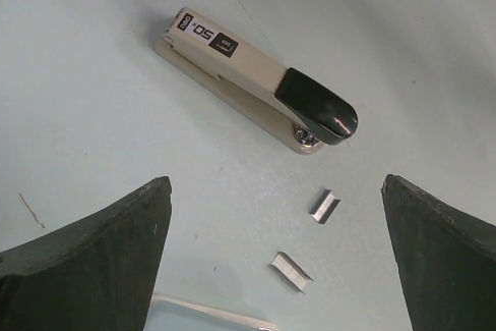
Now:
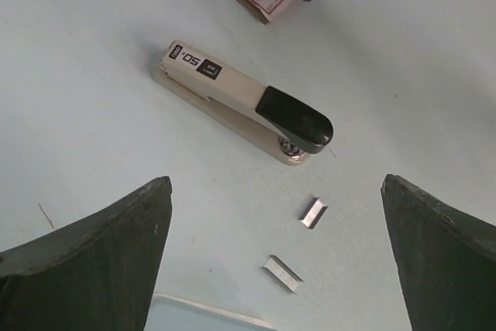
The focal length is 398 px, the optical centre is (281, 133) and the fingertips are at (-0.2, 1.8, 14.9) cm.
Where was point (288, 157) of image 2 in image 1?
[300, 145]
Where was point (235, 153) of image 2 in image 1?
[244, 139]
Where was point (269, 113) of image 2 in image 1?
[289, 99]
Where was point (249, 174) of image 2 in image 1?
[258, 163]
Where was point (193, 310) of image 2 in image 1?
[196, 316]
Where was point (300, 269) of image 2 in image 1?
[309, 266]
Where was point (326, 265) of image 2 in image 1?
[336, 262]
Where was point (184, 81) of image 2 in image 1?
[192, 56]
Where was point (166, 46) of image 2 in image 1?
[172, 14]
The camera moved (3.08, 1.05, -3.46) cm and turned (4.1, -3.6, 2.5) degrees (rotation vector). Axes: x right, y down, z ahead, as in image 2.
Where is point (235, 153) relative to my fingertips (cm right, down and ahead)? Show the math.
In image 1: (244, 139)
Lens distortion: small
With the camera's turn undone = (244, 139) rotated by (-4.1, 3.6, -2.5) degrees = (270, 169)
Disparity in x = 270 − 235 = 35 px
Pixels from centre = 270 − 281 = -11 px
Depth = (focal length × move right − pixels from centre × move ahead) ÷ disparity = (398 × 3.08 − (-11) × (-3.46)) ÷ 35 = (1225.84 − 38.06) ÷ 35 = 1187.78 ÷ 35 = 33.9 cm
Right of the camera = (x − centre x) × depth ÷ focal length = (235 − 281) × 33.9 ÷ 398 = -3.9 cm
Down from the camera = (y − centre y) × depth ÷ focal length = (153 − 133) × 33.9 ÷ 398 = 1.7 cm
Offset = (right, down, depth) − fingertips = (-3.9, 1.7, 33.9) − (-0.2, 1.8, 14.9) = (-3.7, -0.1, 19.0) cm
Between the fingers? no
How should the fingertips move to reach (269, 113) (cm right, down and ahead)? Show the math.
In image 1: (289, 99)
Lens distortion: small
With the camera's turn undone = (289, 99) rotated by (-4.1, 3.6, -2.5) degrees = (313, 127)
Disparity in x = 313 − 269 = 44 px
Pixels from centre = 313 − 281 = 32 px
Depth = (focal length × move right − pixels from centre × move ahead) ÷ disparity = (398 × 3.08 − 32 × (-3.46)) ÷ 44 = (1225.84 − (-110.72)) ÷ 44 = 1336.56 ÷ 44 = 30.4 cm
Right of the camera = (x − centre x) × depth ÷ focal length = (269 − 281) × 30.4 ÷ 398 = -0.9 cm
Down from the camera = (y − centre y) × depth ÷ focal length = (113 − 133) × 30.4 ÷ 398 = -1.5 cm
Offset = (right, down, depth) − fingertips = (-0.9, -1.5, 30.4) − (-0.2, 1.8, 14.9) = (-0.7, -3.3, 15.5) cm
Between the fingers? no
